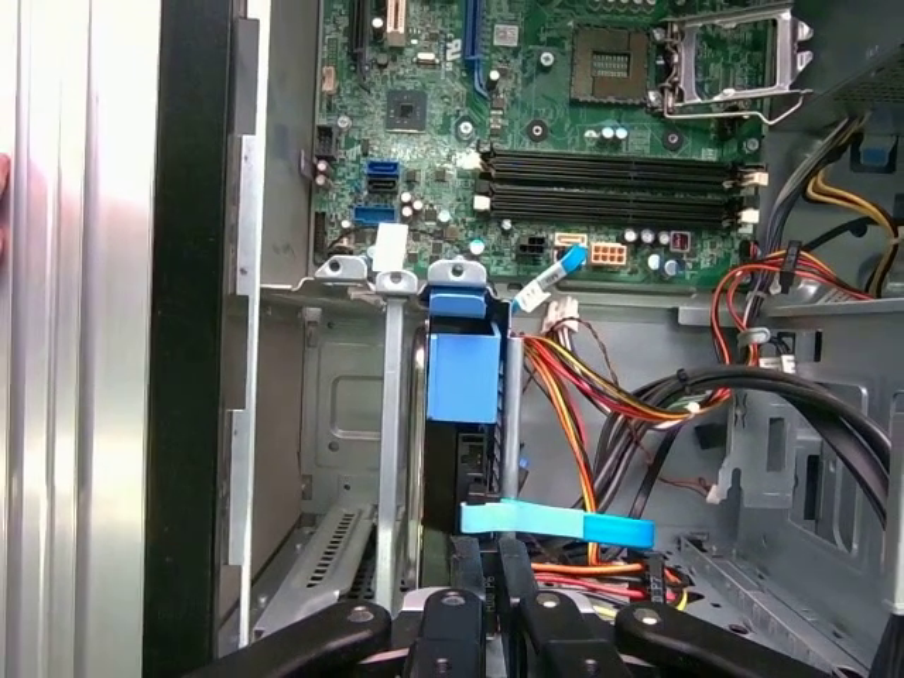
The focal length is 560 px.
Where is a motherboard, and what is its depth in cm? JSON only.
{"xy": [500, 127], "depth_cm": 30.7}
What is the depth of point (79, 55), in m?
0.321
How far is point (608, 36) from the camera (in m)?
0.306
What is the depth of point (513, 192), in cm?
30.3
